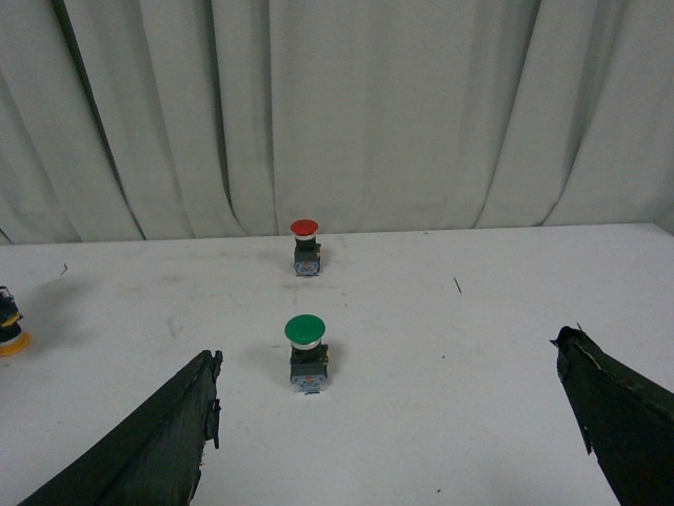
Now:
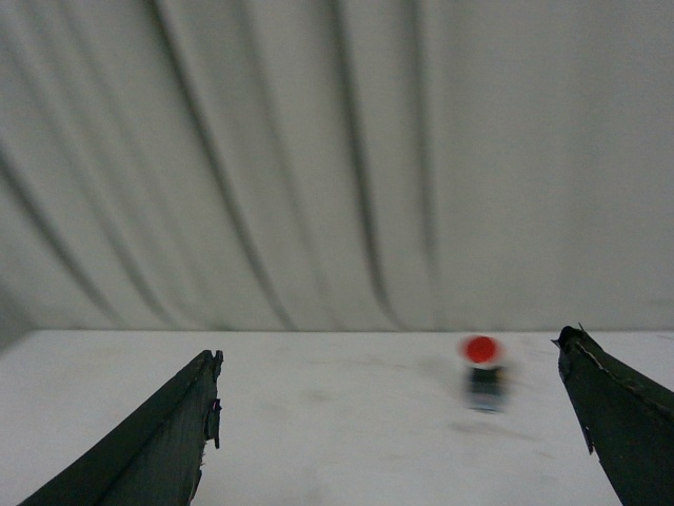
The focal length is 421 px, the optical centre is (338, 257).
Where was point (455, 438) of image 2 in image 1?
[285, 292]
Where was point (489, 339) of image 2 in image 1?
[310, 221]
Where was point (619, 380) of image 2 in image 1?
on the gripper
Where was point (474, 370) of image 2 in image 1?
[299, 242]
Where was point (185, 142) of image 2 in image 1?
[46, 40]
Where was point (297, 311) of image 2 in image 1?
[152, 217]
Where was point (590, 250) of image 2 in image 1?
[378, 164]
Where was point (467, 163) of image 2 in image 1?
[296, 89]
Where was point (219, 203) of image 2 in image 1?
[79, 106]
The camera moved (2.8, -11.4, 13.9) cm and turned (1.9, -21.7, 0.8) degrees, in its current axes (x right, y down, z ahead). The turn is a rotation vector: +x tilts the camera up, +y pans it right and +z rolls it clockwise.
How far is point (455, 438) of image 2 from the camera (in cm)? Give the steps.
Match in image 1: (285, 292)
Lens distortion: small
Corrected for the turn = (285, 292) rotated by (-1.9, 21.7, -0.8) degrees = (448, 307)
Shift in y = 307 - 438 = -131 px
Pixels from centre = 307 - 257 = 50 px
Depth = (focal length * move down - pixels from centre * move ahead) / shift = (421 * (-11.4) - 50 * 13.9) / (-131) = (-4799.4 - 695) / (-131) = -5494.4 / (-131) = 41.9 cm
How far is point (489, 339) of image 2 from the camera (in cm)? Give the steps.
Match in image 1: (310, 221)
Lens distortion: small
Corrected for the turn = (310, 221) rotated by (-1.9, 21.7, -0.8) degrees = (473, 233)
Shift in y = 233 - 339 = -106 px
Pixels from centre = 233 - 257 = -24 px
Depth = (focal length * move down - pixels from centre * move ahead) / shift = (421 * (-11.4) - (-24) * 13.9) / (-106) = (-4799.4 - (-333.6)) / (-106) = -4465.8 / (-106) = 42.1 cm
